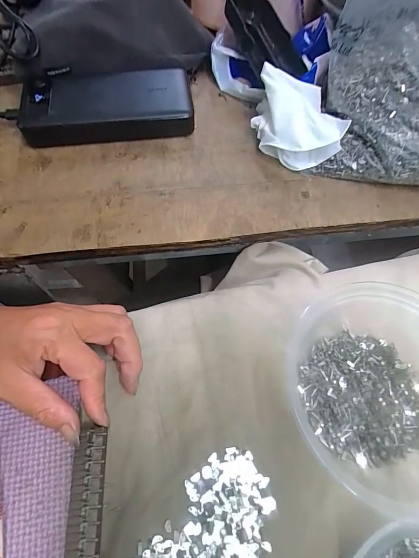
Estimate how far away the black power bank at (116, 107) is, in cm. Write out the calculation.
Opposite edges: (18, 114), (192, 101)
Physical span ≈ 16.9 cm
Span in the image = √((192 - 18)² + (114 - 101)²) = 174 px
Focal length ≈ 320 px
Distance from the camera = focal length · physical span / span in the image = 320 · 16.9 / 174 = 31.1 cm
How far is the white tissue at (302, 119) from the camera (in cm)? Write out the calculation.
Opposite edges: (256, 109), (341, 148)
Physical span ≈ 8.3 cm
Span in the image = √((341 - 256)² + (148 - 109)²) = 94 px
Distance from the camera = focal length · physical span / span in the image = 320 · 8.3 / 94 = 28.3 cm
